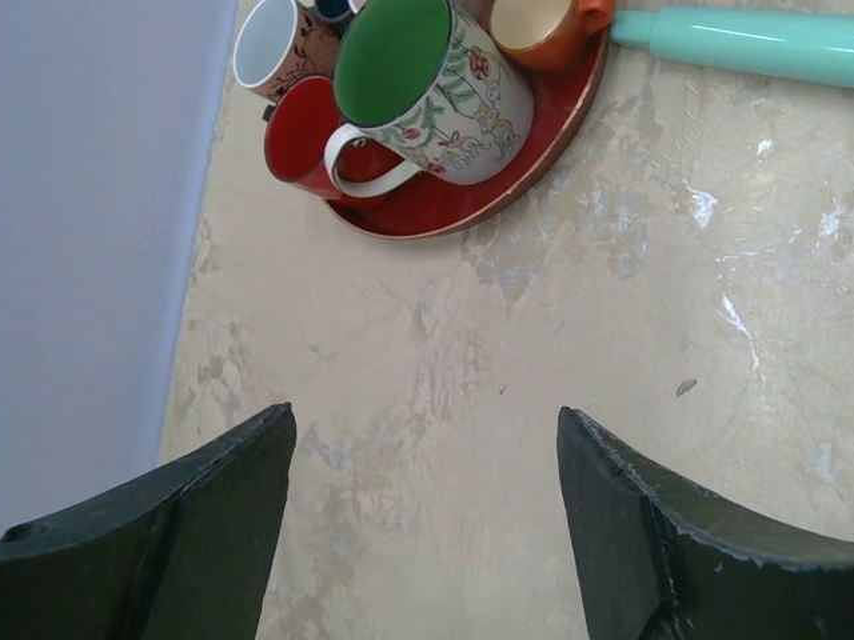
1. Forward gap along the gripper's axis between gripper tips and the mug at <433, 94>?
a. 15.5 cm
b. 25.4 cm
b.
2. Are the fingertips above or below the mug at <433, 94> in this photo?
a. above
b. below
b.
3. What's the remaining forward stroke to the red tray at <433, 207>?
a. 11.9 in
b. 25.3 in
a.
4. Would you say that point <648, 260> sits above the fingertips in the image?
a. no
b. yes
b.
